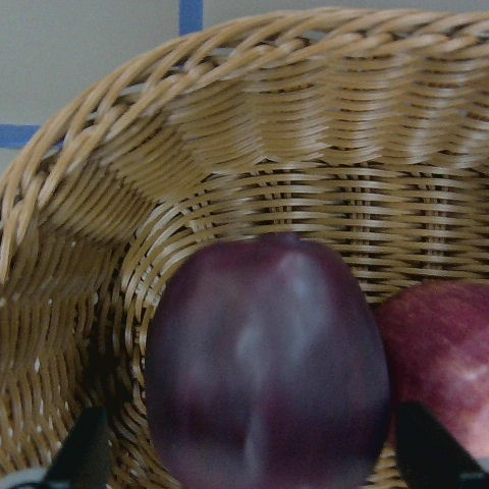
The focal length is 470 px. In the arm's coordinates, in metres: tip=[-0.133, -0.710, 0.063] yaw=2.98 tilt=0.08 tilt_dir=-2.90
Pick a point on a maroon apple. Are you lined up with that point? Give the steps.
Maroon apple: pixel (268, 357)
Going straight down, the gripper lands at: (248, 415)
Error right in the image ≈ 0.003 m
Error up in the image ≈ 0.027 m
Image right, in the arm's axes = (cos(yaw), sin(yaw)) = (cos(2.98), sin(2.98)) = (-0.987, 0.161)
Image up, in the arm's axes = (-sin(yaw), cos(yaw)) = (-0.161, -0.987)
Move = error right · image right + error up · image up = 0.003 · (-0.987, 0.161) + 0.027 · (-0.161, -0.987) = (-0.007, -0.026) m
New position = tip + move = (-0.133, -0.710) + (-0.007, -0.026) = (-0.140, -0.736) m
Length of the move = √((-0.007)² + (-0.026)²) = 0.027 m
Lined up (within 0.02 m)? 0.027 ≥ 0.02, so no
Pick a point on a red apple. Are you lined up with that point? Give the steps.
Red apple: pixel (467, 367)
Going straight down, the gripper lands at: (248, 415)
Error right in the image ≈ 0.066 m
Error up in the image ≈ 0.020 m
Image right, in the arm's axes = (cos(yaw), sin(yaw)) = (cos(2.98), sin(2.98)) = (-0.987, 0.161)
Image up, in the arm's axes = (-sin(yaw), cos(yaw)) = (-0.161, -0.987)
Move = error right · image right + error up · image up = 0.066 · (-0.987, 0.161) + 0.020 · (-0.161, -0.987) = (-0.068, -0.009) m
New position = tip + move = (-0.133, -0.710) + (-0.068, -0.009) = (-0.201, -0.719) m
Length of the move = √((-0.068)² + (-0.009)²) = 0.069 m
Lined up (within 0.02 m)? 0.069 ≥ 0.02, so no
